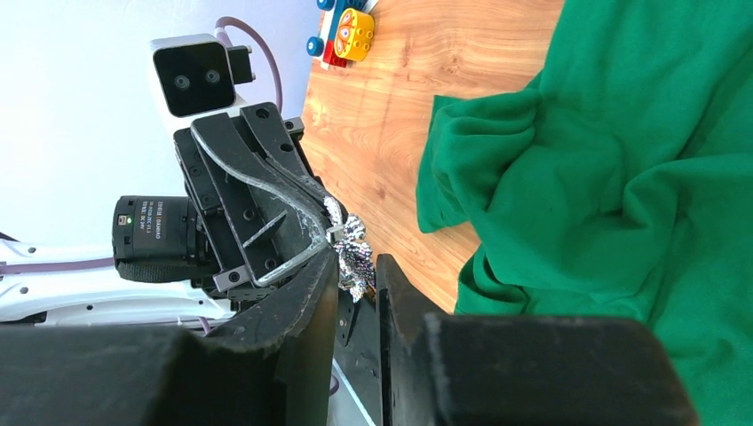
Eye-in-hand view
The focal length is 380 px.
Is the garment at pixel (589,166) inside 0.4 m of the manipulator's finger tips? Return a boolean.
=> true
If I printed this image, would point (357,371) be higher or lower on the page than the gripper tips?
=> lower
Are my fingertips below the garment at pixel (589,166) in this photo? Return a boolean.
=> true
